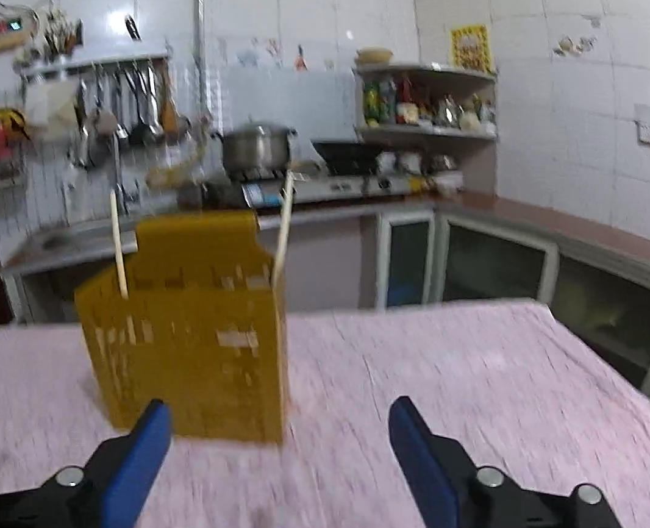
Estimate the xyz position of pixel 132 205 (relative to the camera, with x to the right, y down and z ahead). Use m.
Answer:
(-0.689, -0.228, 1.224)

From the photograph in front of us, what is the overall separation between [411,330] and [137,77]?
51.73 inches

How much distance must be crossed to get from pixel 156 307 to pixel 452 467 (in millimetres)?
209

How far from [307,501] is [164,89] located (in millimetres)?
1431

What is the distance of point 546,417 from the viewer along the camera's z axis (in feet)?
0.904

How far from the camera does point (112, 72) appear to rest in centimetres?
109.7

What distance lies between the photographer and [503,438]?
0.849 feet

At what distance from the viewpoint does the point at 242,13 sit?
4.484 ft

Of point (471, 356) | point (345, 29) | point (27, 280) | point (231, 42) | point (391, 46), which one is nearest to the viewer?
point (471, 356)

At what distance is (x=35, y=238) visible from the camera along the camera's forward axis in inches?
38.38

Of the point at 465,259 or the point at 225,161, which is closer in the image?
the point at 225,161

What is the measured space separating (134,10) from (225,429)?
1588 millimetres

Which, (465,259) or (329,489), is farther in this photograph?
(465,259)

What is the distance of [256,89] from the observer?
1.508m

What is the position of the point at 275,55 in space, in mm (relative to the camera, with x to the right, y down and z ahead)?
(-195, -956, 1513)

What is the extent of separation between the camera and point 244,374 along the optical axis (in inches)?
9.57

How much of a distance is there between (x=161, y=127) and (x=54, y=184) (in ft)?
1.547

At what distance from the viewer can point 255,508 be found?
20.3 centimetres

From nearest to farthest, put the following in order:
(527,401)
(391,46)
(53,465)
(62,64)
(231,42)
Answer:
(53,465) → (527,401) → (62,64) → (231,42) → (391,46)

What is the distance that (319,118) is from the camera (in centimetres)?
172.8

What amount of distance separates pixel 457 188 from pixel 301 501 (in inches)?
72.36

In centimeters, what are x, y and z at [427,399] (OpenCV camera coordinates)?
(9.5, 11.9, 31.3)

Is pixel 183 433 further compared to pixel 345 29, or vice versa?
pixel 345 29
